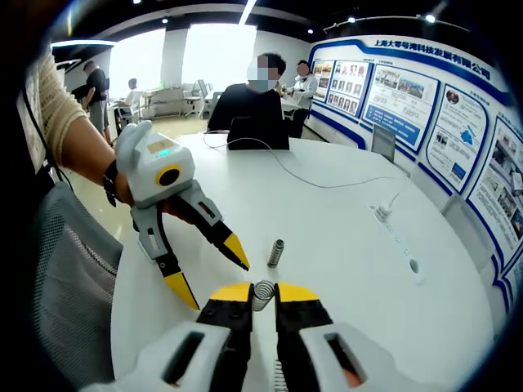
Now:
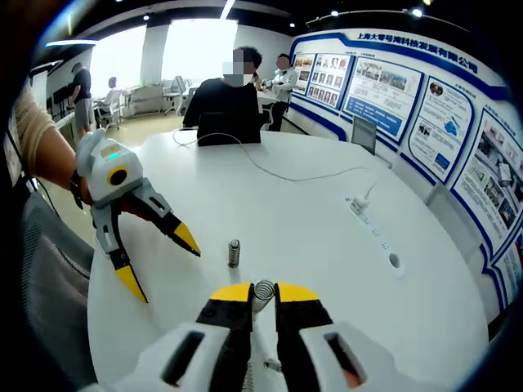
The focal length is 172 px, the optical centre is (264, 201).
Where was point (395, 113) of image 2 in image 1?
[413, 122]
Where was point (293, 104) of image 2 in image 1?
[314, 112]
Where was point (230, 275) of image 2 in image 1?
[269, 275]
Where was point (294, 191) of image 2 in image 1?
[324, 197]
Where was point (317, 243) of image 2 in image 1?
[347, 247]
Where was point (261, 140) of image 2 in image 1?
[289, 147]
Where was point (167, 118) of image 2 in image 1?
[188, 121]
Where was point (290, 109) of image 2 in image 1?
[311, 116]
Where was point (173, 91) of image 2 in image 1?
[194, 94]
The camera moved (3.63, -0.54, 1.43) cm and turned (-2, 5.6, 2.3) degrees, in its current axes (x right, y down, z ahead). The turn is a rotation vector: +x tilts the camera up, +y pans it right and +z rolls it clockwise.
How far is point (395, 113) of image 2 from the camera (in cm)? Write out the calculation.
Match in image 1: (413, 122)
Lens distortion: too large to triangulate
Estimated depth ~ 145.1 cm
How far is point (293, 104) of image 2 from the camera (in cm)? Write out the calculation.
Match in image 1: (314, 112)
Lens distortion: too large to triangulate
Estimated depth ~ 353.5 cm
